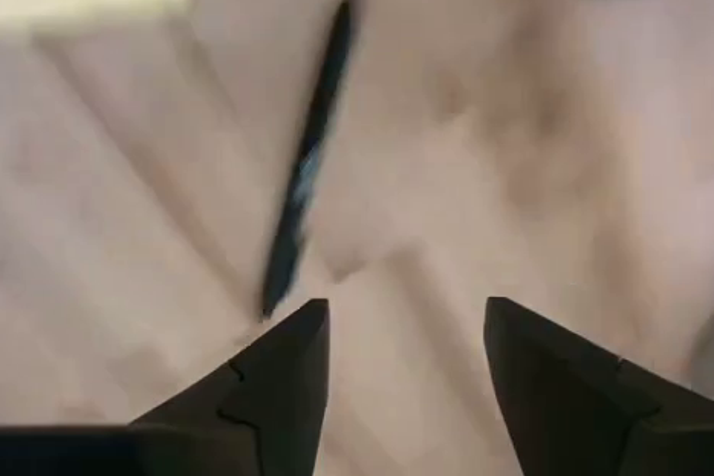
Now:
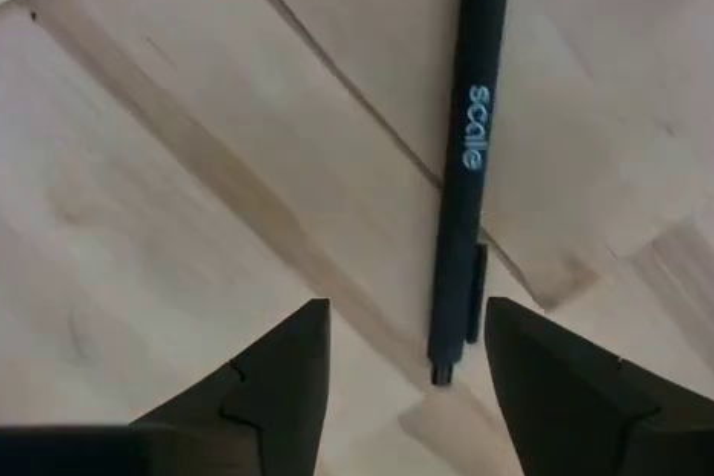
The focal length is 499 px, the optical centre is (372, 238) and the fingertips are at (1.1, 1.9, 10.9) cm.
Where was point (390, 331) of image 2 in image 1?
[223, 269]
